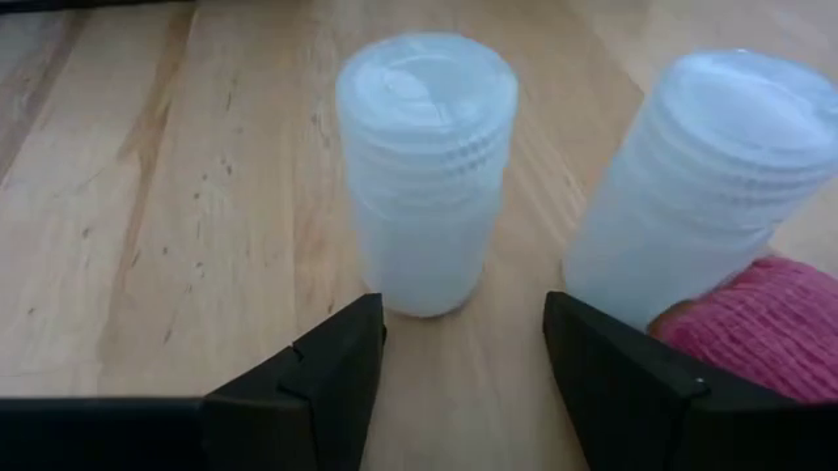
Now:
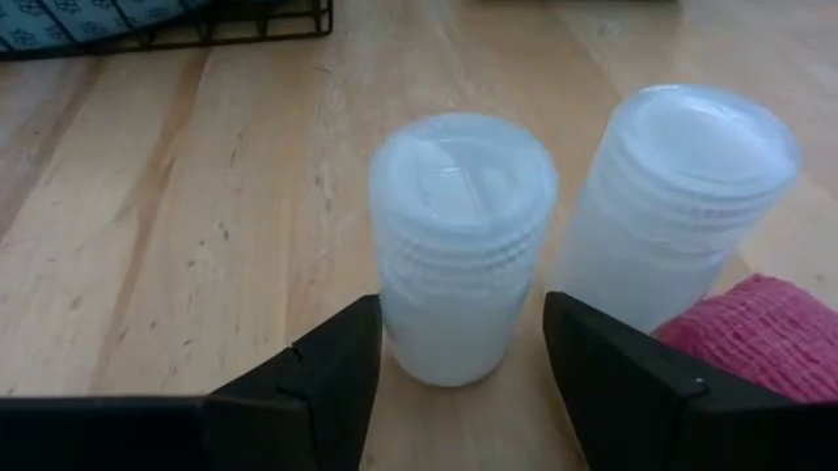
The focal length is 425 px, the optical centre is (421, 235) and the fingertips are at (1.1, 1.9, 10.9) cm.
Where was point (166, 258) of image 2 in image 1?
[172, 191]
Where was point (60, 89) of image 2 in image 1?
[44, 41]
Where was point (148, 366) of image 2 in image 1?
[164, 286]
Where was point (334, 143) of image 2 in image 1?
[328, 86]
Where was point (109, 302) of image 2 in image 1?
[119, 231]
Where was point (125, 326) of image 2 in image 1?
[137, 250]
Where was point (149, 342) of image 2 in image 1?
[162, 265]
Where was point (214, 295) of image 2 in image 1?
[221, 222]
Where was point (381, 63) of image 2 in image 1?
[370, 13]
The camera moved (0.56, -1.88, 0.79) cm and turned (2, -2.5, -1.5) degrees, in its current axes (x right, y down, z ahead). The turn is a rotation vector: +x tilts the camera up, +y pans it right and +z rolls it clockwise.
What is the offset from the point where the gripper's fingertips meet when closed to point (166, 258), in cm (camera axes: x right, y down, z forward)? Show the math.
In image 1: (172, 191)
Lens distortion: small
With the camera's turn undone = (172, 191) rotated by (-2, 2.5, 1.5) degrees = (198, 201)
Disparity in y = 201 - 258 = -57 px
Pixels from centre = 201 - 235 = -34 px
Depth = (focal length * move down - pixels from centre * move ahead) / disparity = (425 * (-1.88) - (-34) * 0.79) / (-57) = (-799 - (-26.86)) / (-57) = -772.14 / (-57) = 13.5 cm
Right of the camera = (x - centre x) * depth / focal length = (166 - 421) * 13.5 / 425 = -8.1 cm
Down from the camera = (y - centre y) * depth / focal length = (258 - 235) * 13.5 / 425 = 0.7 cm
From the fingertips = (right, down, depth) - fingertips = (-8.1, 0.7, 13.5) - (1.1, 1.9, 10.9) = (-9.2, -1.2, 2.6) cm
If I closed now, would that point be between the fingertips? no
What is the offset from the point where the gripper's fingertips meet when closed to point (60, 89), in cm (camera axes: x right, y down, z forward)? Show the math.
In image 1: (44, 41)
Lens distortion: small
With the camera's turn undone = (44, 41) rotated by (-2, 2.5, 1.5) degrees = (86, 56)
Disparity in y = 56 - 89 = -33 px
Pixels from centre = 56 - 235 = -179 px
Depth = (focal length * move down - pixels from centre * move ahead) / disparity = (425 * (-1.88) - (-179) * 0.79) / (-33) = (-799 - (-141.41)) / (-33) = -657.59 / (-33) = 19.9 cm
Right of the camera ≈ -17.2 cm
Down from the camera ≈ -7.0 cm
From the fingertips = (right, down, depth) - fingertips = (-17.2, -7.0, 19.9) - (1.1, 1.9, 10.9) = (-18.3, -8.9, 9.0) cm
If I closed now, would that point be between the fingertips? no
